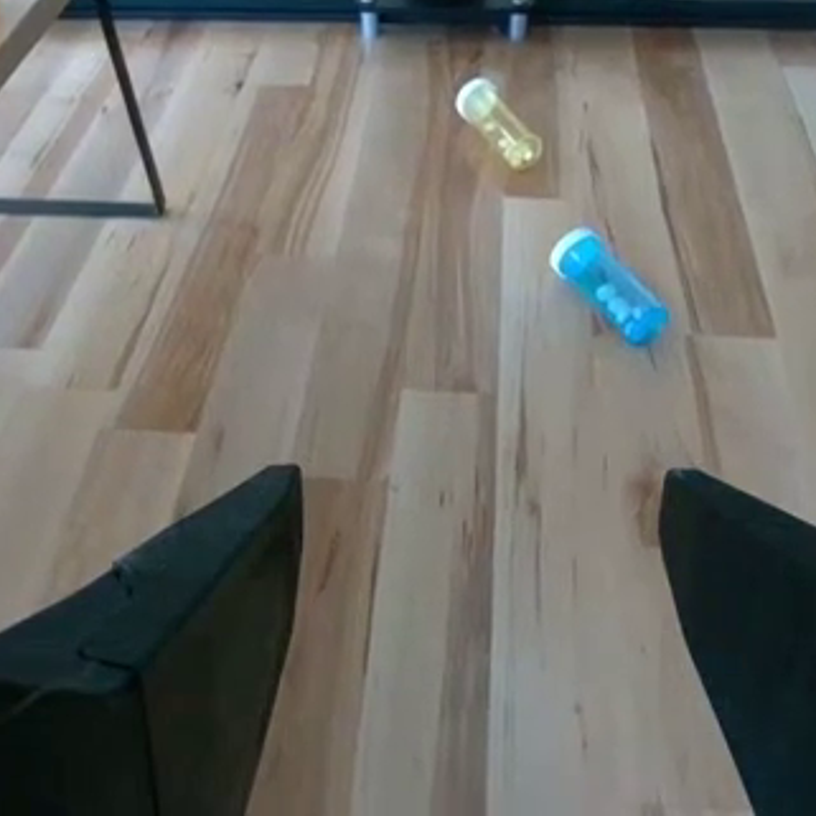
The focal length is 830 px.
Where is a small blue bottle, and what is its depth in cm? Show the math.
Location: (583, 260)
Opposite edges: (561, 238), (657, 334)
Span in pixels = sqrt((657 - 561)^2 + (334 - 238)^2) = 136 px
True span: about 6.7 cm
Depth = focal length * true span / span in pixels = 830 * 6.7 / 136 = 40.9 cm
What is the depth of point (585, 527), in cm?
33.3
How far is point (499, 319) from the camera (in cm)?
40.9
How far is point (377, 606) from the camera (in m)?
0.313
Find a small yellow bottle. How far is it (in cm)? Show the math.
Location: (481, 105)
Opposite edges: (464, 86), (536, 162)
Span in pixels = sqrt((536 - 464)^2 + (162 - 86)^2) = 105 px
True span: about 6.5 cm
Depth = focal length * true span / span in pixels = 830 * 6.5 / 105 = 51.4 cm
